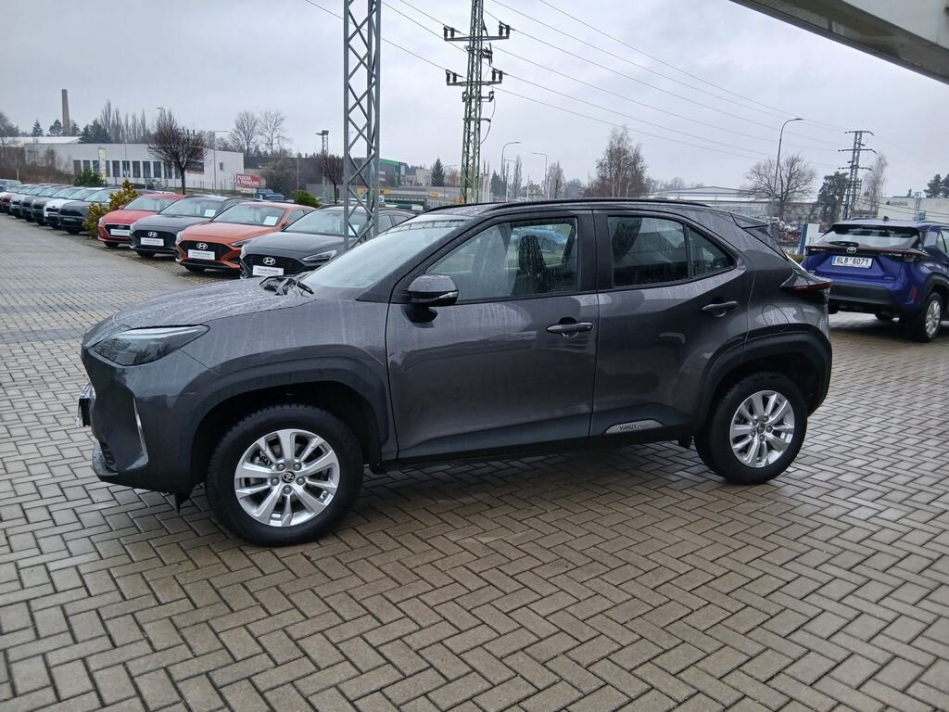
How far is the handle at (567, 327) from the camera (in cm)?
341.7
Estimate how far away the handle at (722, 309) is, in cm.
374.3
